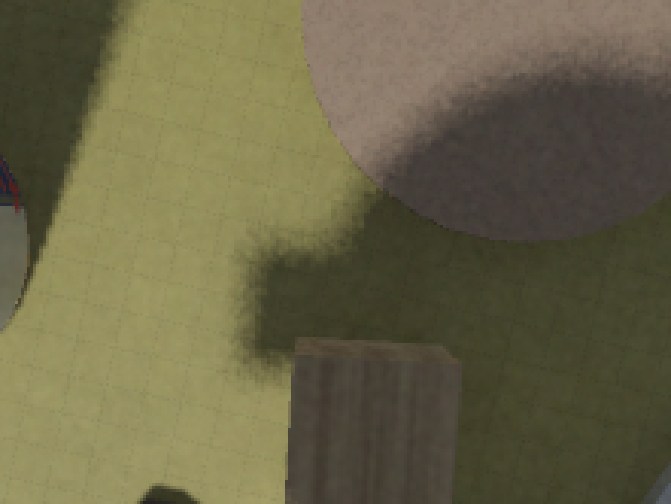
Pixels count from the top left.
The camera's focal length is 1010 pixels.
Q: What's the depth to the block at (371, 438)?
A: 18.8 centimetres.
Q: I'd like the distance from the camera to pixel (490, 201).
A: The depth is 21.7 centimetres.
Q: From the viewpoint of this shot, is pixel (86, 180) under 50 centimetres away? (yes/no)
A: yes
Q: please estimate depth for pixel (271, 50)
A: Approximately 21.9 centimetres.
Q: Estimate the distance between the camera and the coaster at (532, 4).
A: About 21.6 centimetres from the camera.
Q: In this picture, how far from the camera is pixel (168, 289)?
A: Depth: 22.0 centimetres.
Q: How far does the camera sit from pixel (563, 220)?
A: 21.7 centimetres.
